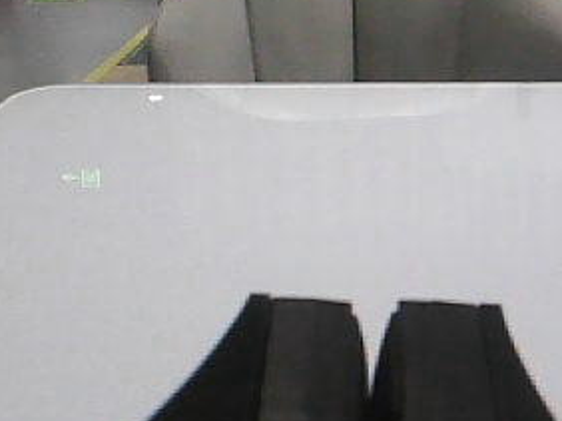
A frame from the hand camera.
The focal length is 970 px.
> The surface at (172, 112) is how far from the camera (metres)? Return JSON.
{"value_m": 0.854}
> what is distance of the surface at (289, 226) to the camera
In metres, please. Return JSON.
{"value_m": 0.626}
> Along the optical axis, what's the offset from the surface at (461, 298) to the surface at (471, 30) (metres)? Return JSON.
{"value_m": 0.579}
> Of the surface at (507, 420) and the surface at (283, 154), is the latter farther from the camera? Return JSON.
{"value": true}
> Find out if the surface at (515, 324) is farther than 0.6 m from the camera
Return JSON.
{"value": false}
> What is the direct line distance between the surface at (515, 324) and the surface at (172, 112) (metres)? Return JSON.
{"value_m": 0.437}
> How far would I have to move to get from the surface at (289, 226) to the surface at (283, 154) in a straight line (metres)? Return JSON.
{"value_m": 0.131}
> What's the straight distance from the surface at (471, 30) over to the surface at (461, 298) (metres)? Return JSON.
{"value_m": 0.644}
